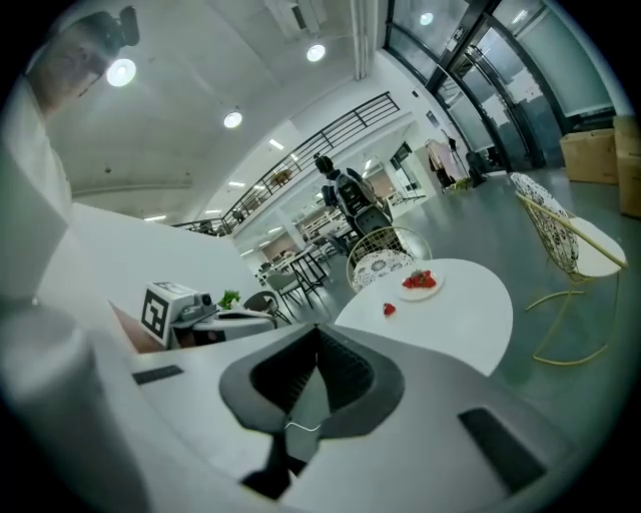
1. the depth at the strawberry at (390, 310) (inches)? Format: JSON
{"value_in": 15.0}
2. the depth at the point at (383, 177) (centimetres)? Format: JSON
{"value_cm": 498.7}
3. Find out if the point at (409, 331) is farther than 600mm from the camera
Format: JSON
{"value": false}
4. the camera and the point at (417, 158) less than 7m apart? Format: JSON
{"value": true}
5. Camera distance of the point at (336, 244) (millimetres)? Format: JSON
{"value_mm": 2277}
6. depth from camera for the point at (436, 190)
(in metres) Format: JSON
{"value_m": 3.489}
